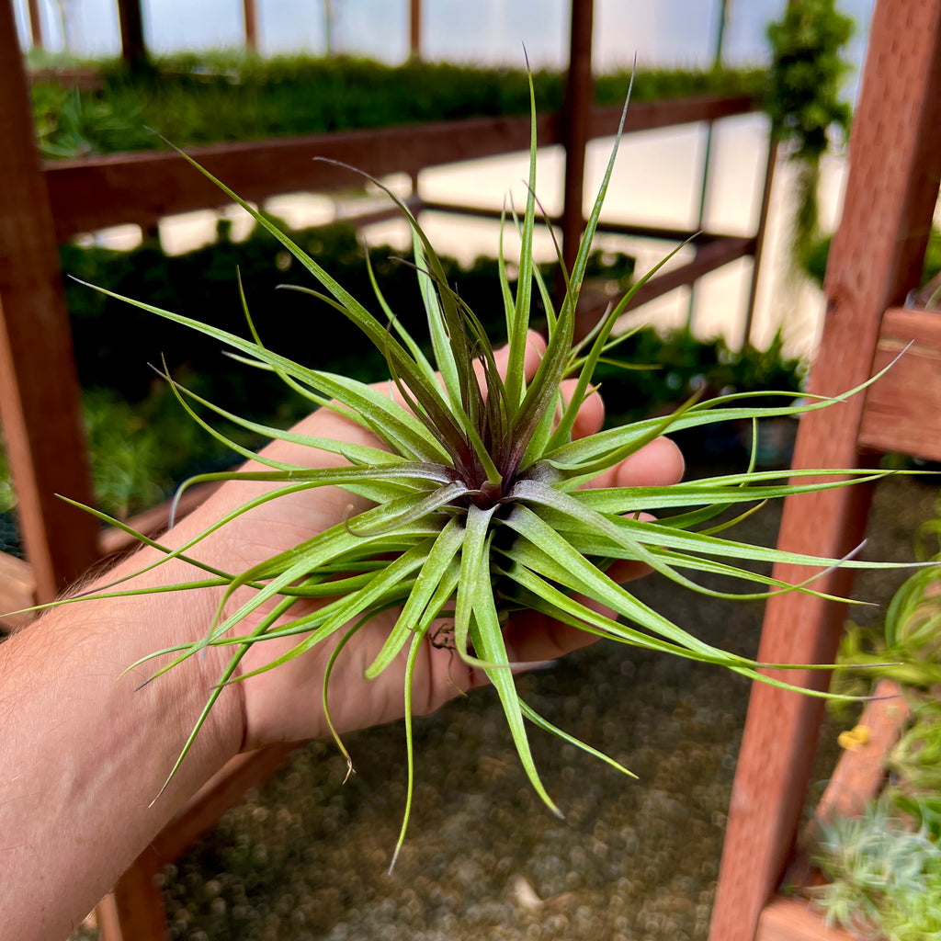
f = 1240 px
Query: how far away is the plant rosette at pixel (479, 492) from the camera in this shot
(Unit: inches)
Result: roughly 14.5in
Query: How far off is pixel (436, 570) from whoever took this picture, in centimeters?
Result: roughly 35.5cm
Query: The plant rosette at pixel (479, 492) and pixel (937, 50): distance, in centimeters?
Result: roughly 20.7cm
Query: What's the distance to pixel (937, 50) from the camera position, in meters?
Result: roughly 0.400m
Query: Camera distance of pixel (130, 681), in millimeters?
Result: roughly 423mm
